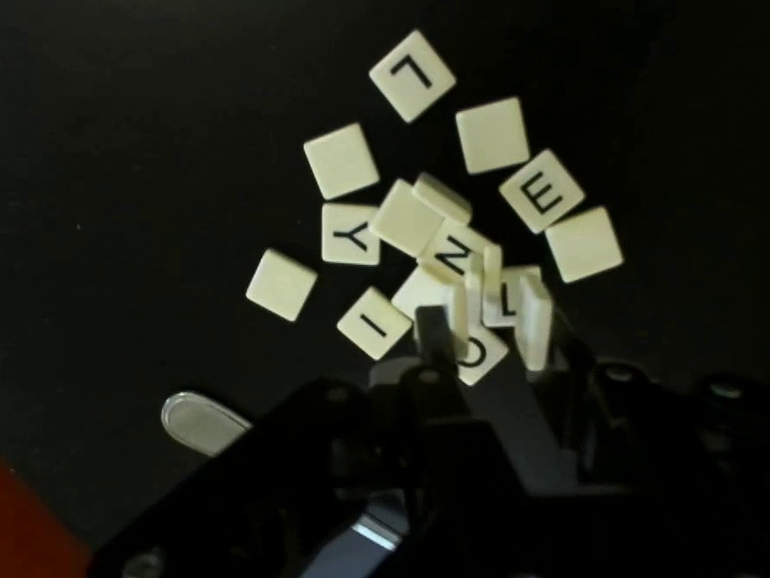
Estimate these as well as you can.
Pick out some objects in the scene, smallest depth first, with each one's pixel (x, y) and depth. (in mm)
1. white letter tile: [412, 77]; 184 mm
2. white letter tile: [492, 135]; 186 mm
3. white letter tile: [543, 190]; 189 mm
4. white letter tile: [437, 196]; 191 mm
5. white letter tile: [585, 245]; 192 mm
6. white letter tile: [401, 220]; 195 mm
7. white letter tile: [341, 162]; 195 mm
8. white letter tile: [449, 252]; 196 mm
9. white letter tile: [422, 287]; 201 mm
10. white letter tile: [504, 313]; 201 mm
11. white letter tile: [347, 238]; 202 mm
12. white letter tile: [486, 349]; 207 mm
13. white letter tile: [279, 284]; 210 mm
14. white letter tile: [372, 323]; 210 mm

